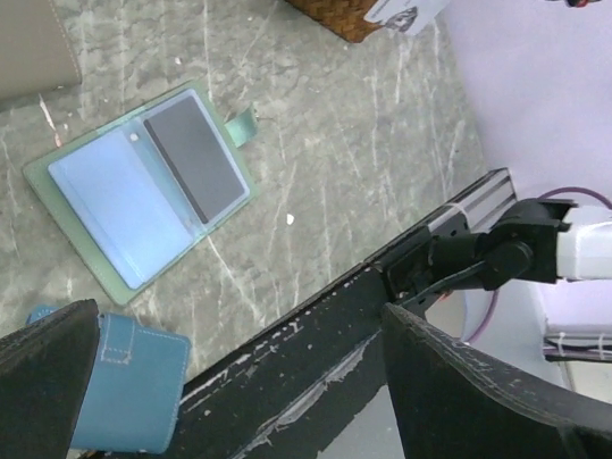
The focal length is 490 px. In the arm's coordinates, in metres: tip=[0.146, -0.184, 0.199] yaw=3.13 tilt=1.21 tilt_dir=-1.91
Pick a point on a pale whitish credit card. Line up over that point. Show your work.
Pale whitish credit card: pixel (410, 5)
Going straight down, the gripper lands at: (36, 329)
Gap right in the picture ≈ 0.179 m
Gap up in the picture ≈ 0.227 m
Picture right, in the arm's axes = (cos(yaw), sin(yaw)) = (cos(3.13), sin(3.13)) = (-1.000, 0.012)
Picture up, in the arm's axes = (-sin(yaw), cos(yaw)) = (-0.012, -1.000)
Move = gap right * picture right + gap up * picture up = 0.179 * (-1.000, 0.012) + 0.227 * (-0.012, -1.000) = (-0.182, -0.225) m
New position = tip + move = (0.146, -0.184) + (-0.182, -0.225) = (-0.036, -0.409) m
Length of the move = sqrt((-0.182)^2 + (-0.225)^2) = 0.289 m
Lined up before moving (within 0.02 m)? 0.289 >= 0.02, so no
